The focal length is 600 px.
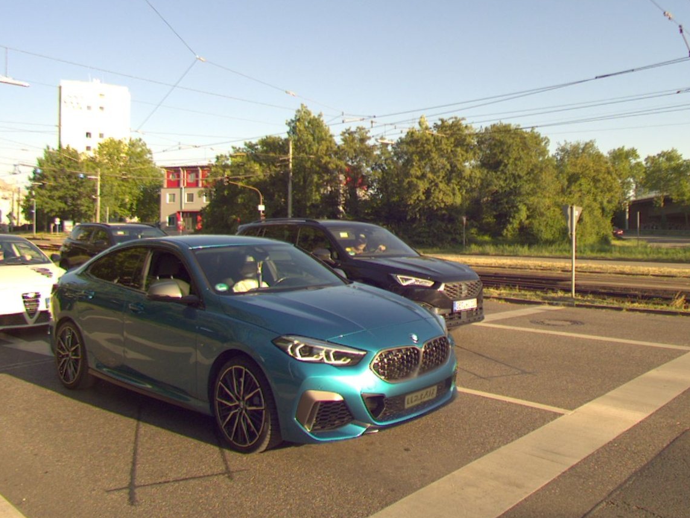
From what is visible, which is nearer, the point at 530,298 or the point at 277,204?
the point at 530,298

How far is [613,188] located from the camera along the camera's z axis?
59852 mm

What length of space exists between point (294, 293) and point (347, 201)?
57.1 metres

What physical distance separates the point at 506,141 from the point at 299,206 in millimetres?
26198

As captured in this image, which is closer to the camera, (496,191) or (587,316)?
(587,316)

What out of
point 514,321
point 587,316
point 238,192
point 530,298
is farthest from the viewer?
point 238,192

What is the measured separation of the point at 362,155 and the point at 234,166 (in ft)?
57.7

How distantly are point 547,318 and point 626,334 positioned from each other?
1881 millimetres

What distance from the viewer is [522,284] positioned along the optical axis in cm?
1792

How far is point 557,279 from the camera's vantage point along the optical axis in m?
19.7

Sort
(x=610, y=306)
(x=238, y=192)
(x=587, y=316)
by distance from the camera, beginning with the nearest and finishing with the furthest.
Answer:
(x=587, y=316)
(x=610, y=306)
(x=238, y=192)

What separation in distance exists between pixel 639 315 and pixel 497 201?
136 feet

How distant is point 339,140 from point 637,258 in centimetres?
3583

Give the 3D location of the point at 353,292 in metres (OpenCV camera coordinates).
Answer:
(0.08, 0.26, 4.88)

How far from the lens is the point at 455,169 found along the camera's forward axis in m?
52.0

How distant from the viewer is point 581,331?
8.73 meters

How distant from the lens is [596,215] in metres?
56.4

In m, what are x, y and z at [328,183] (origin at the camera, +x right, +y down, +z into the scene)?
(-1.56, -7.30, 59.55)

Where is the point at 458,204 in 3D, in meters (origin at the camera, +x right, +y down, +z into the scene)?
(9.65, -4.43, 49.93)

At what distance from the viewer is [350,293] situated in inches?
189

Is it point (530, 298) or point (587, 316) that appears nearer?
point (587, 316)

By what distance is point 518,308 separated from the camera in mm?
11870

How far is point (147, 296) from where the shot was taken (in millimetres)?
4896
